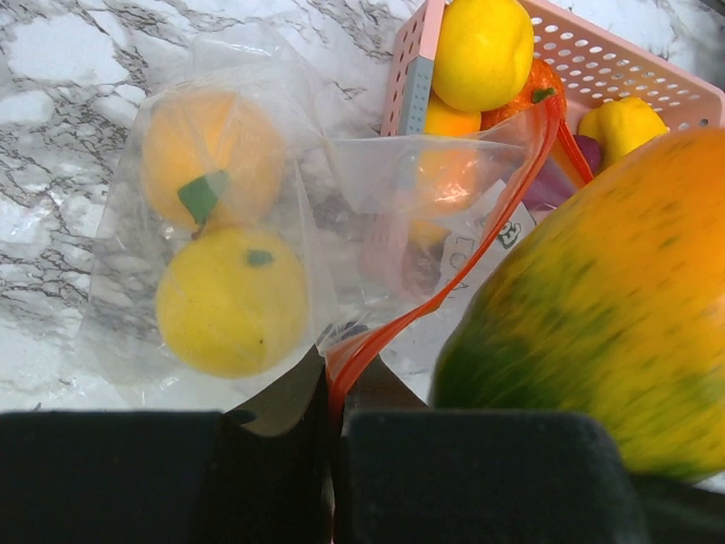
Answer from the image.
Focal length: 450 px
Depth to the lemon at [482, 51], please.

26 cm

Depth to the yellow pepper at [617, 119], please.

37 cm

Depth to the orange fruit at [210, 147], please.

22 cm

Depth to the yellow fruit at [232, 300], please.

22 cm

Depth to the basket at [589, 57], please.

34 cm

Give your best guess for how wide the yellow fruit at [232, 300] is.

8 cm

